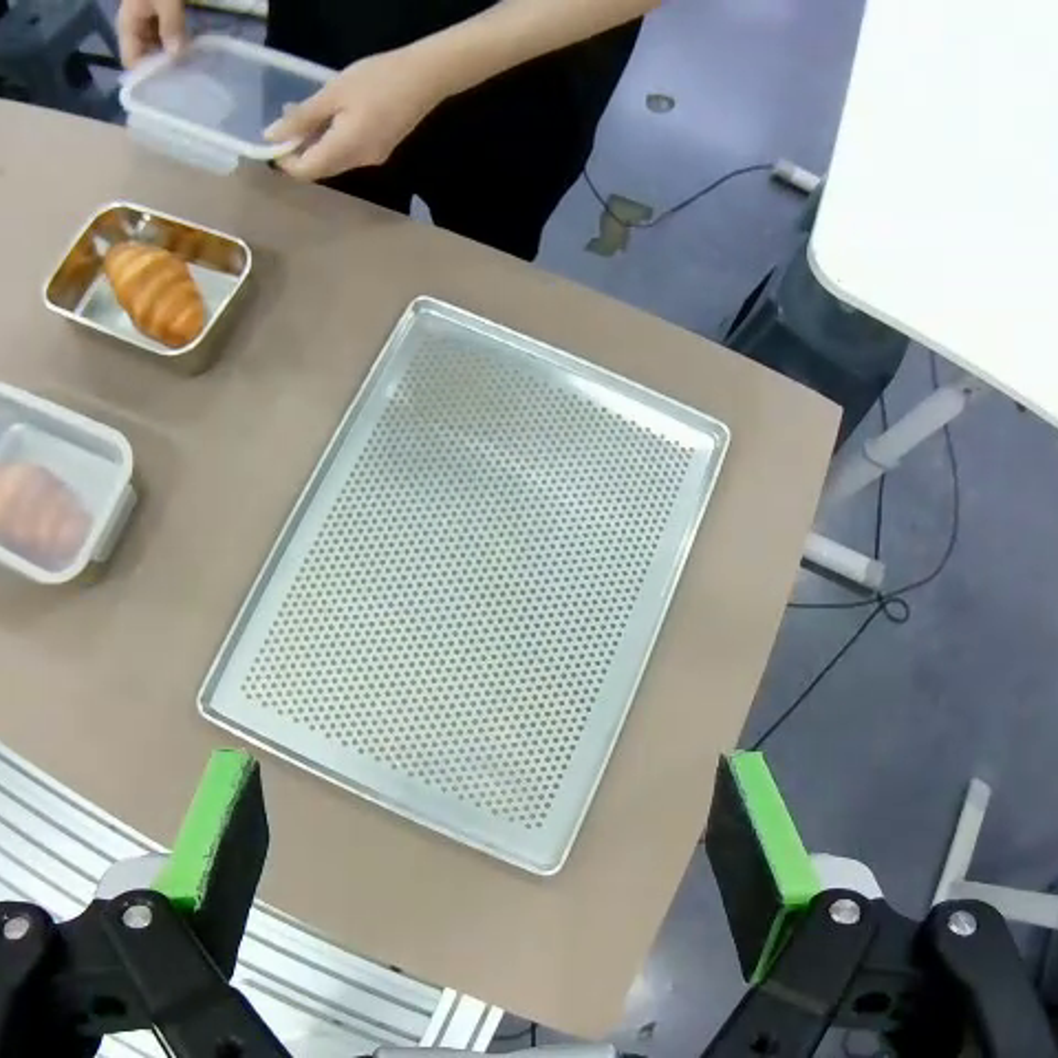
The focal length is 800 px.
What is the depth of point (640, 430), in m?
0.68
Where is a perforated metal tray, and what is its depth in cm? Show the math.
Location: (444, 633)
Edge pixels: (372, 799), (569, 356)
Size in the image = √((569 - 372)² + (799 - 356)²) = 485 px
Real size ≈ 40.5 cm
Depth = focal length · real size / size in the image = 800 · 40.5 / 485 = 66.8 cm
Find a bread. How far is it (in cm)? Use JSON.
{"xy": [155, 287], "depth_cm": 63.9}
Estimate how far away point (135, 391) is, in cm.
66.2
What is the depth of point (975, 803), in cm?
145.5
